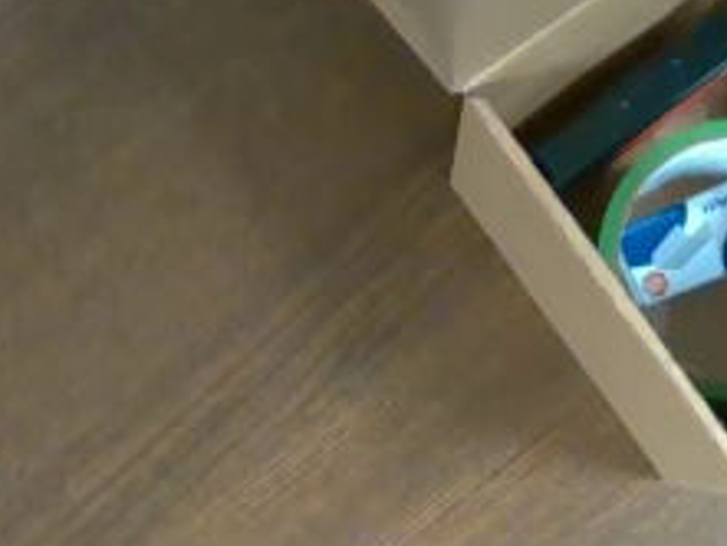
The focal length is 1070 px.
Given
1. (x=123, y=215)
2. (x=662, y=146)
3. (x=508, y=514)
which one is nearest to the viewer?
(x=662, y=146)

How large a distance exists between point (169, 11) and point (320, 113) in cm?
6.8

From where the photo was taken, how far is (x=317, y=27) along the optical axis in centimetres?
40.6

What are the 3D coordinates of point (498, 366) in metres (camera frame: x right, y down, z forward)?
(0.049, 0.034, 0.383)

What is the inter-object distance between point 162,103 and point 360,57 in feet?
0.244

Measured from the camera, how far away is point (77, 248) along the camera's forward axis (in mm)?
398

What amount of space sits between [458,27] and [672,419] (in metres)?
0.125

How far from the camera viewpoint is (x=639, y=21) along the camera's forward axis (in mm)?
348

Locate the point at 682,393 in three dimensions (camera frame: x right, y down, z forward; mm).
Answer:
(82, 31, 270)

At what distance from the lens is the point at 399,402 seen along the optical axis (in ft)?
1.257

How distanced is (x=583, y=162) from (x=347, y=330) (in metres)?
0.102

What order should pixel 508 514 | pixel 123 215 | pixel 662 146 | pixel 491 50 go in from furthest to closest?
pixel 123 215 → pixel 508 514 → pixel 662 146 → pixel 491 50

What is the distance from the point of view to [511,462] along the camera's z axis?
378mm

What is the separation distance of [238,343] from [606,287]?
15.8cm

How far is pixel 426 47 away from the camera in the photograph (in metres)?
0.302

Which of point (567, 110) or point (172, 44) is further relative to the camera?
point (172, 44)

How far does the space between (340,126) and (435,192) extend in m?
0.043

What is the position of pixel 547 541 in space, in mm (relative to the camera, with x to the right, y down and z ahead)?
(66, 96, 373)

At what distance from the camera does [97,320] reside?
394mm

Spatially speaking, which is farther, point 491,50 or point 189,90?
point 189,90

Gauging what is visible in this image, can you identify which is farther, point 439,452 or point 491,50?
point 439,452

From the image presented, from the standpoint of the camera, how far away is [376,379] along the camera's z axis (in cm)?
38.5

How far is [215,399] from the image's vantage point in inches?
15.23
